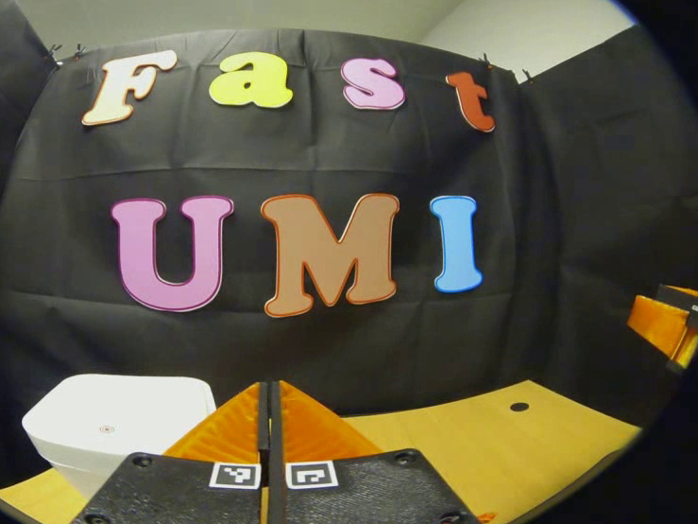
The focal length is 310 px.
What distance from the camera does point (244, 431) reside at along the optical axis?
9.0 centimetres

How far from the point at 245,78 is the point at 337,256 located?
0.603 metres

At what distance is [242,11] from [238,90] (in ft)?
4.812

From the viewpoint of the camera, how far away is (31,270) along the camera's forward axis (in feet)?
1.432

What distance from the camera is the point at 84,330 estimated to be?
1.648 ft

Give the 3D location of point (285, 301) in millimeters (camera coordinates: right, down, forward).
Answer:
(-138, 101, 652)

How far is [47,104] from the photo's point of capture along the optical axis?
42.9 cm

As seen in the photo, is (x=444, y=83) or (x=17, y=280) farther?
(x=444, y=83)

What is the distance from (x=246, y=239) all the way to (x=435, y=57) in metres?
0.931

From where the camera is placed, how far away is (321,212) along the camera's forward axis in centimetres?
64.7

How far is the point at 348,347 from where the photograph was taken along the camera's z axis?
712 mm

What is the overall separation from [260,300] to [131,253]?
33.2 centimetres

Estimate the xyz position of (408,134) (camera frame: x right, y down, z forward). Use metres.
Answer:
(0.174, -0.367, 0.715)

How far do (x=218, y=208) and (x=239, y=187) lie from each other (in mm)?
72

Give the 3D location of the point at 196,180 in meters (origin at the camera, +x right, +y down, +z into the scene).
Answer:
(-0.340, -0.212, 0.591)

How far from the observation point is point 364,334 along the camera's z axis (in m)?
0.718

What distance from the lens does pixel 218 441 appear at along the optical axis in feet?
0.263

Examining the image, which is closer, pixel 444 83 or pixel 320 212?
pixel 320 212

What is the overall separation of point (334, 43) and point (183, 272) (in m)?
0.891

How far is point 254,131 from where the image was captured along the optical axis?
2.099ft
